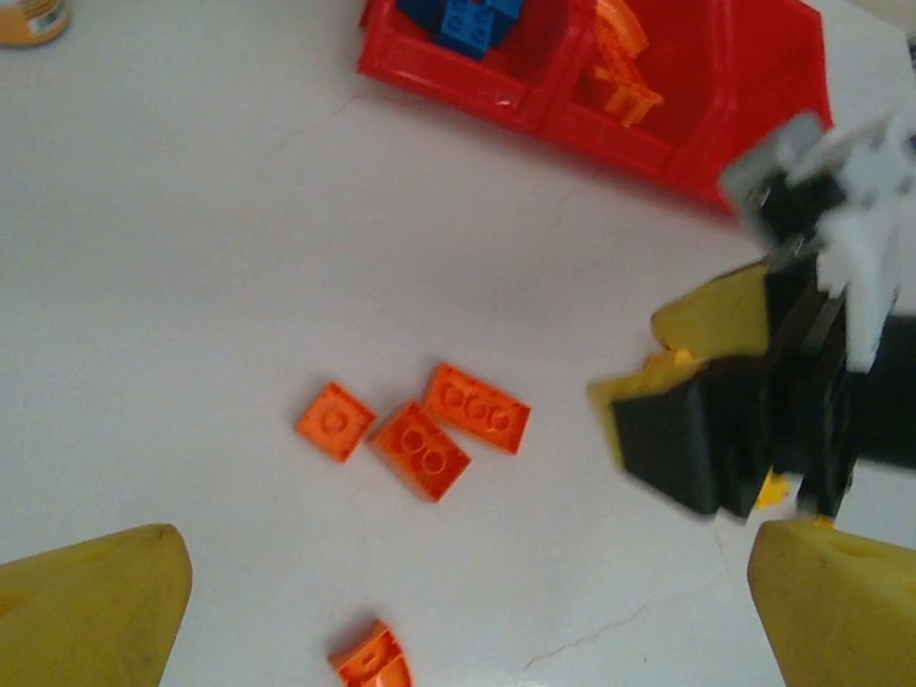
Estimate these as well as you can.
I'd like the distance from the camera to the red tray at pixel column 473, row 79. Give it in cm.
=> Approx. 34 centimetres
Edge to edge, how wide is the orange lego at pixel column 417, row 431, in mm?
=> Approx. 34 millimetres
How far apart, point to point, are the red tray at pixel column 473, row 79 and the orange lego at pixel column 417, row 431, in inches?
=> Approx. 8 inches
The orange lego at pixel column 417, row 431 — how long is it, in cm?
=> Approx. 5 centimetres
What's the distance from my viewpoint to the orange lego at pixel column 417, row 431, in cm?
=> Approx. 30 centimetres
